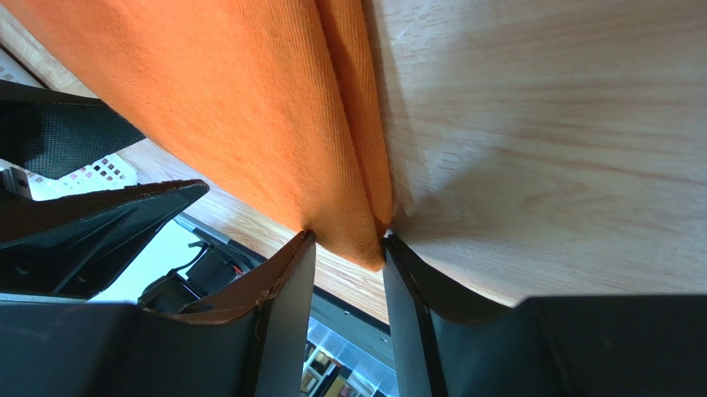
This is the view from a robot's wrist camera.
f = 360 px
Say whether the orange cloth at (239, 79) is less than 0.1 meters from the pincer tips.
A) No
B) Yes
B
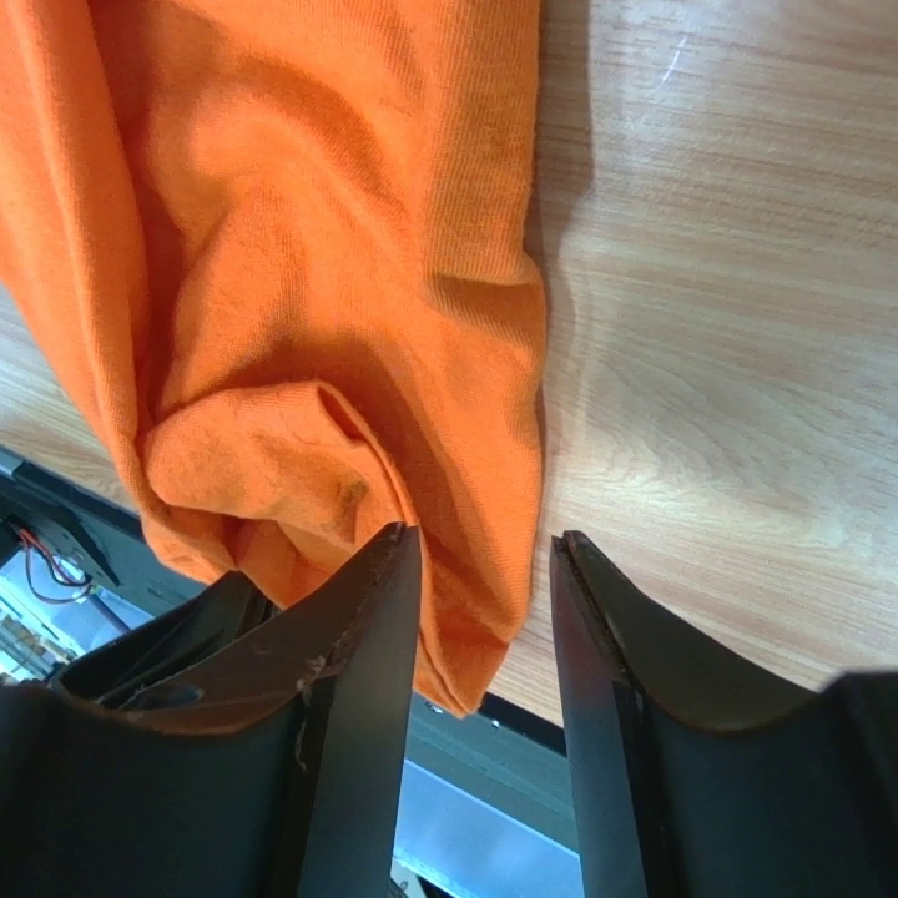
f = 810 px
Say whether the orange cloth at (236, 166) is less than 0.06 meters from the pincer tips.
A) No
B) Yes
A
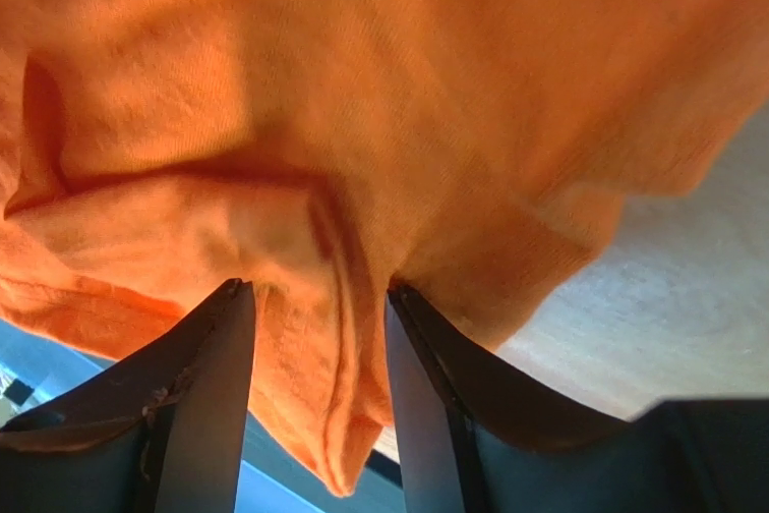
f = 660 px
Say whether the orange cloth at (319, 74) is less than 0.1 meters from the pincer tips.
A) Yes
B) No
A
